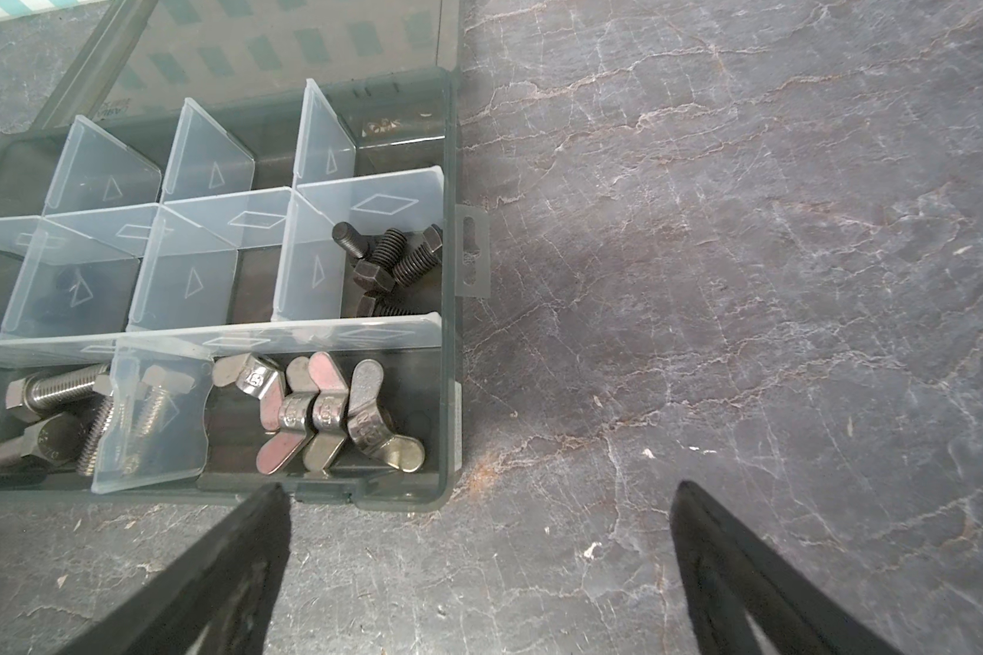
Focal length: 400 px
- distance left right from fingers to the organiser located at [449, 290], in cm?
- left 1.1 cm
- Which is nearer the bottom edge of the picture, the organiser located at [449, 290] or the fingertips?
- the fingertips
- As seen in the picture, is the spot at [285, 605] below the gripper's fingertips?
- yes
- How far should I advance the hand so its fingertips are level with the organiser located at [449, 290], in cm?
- around 8.9 cm
